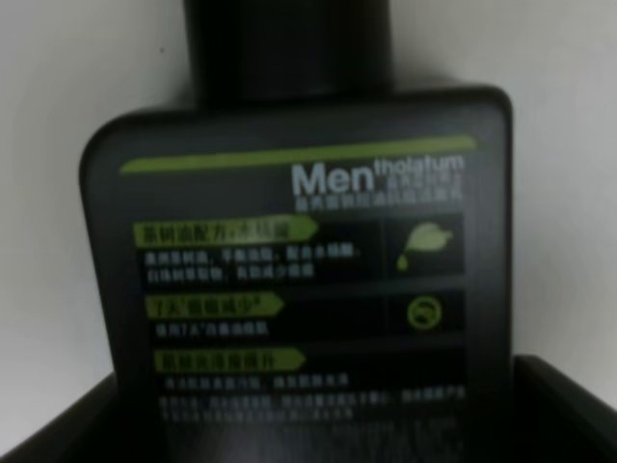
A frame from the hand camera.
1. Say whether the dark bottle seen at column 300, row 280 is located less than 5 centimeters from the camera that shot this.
No
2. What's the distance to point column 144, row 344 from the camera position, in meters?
Point column 144, row 344 sits about 0.084 meters away.
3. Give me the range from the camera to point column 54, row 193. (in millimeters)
Roughly 119 millimeters.
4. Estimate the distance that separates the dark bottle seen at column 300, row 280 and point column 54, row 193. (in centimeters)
Roughly 6.5 centimeters.
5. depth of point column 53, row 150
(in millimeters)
The camera is 117 millimeters from point column 53, row 150.
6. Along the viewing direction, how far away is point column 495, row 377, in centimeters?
Point column 495, row 377 sits about 8.4 centimeters away.
